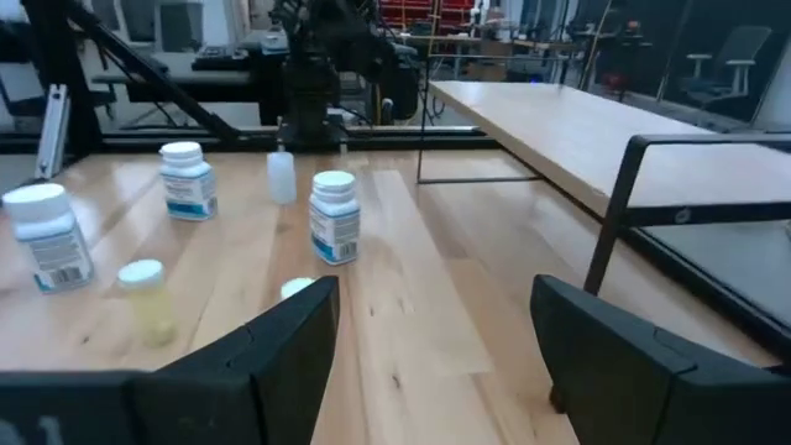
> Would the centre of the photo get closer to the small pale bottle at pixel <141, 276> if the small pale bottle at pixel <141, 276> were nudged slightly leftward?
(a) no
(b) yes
a
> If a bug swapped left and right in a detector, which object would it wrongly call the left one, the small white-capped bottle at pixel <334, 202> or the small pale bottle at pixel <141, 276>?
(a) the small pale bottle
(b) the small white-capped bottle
b
